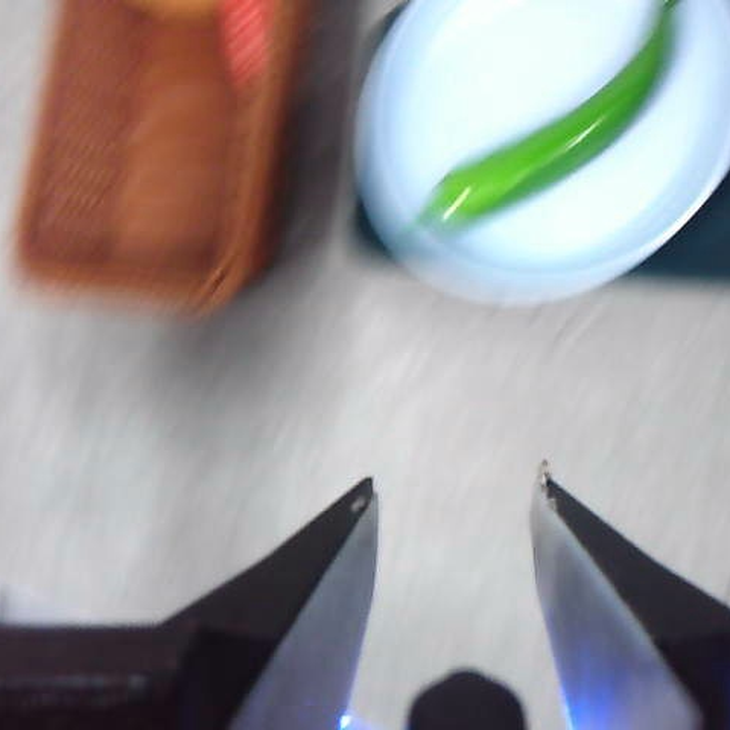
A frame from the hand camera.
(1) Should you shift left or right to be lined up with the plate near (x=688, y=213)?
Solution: right
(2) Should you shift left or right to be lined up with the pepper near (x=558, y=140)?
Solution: right
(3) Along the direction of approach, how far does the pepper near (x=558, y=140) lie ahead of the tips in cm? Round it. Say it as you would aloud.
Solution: twenty-four centimetres
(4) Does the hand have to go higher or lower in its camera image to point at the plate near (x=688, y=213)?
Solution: up
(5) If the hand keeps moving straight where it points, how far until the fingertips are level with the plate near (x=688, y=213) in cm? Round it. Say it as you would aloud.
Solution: twenty-one centimetres
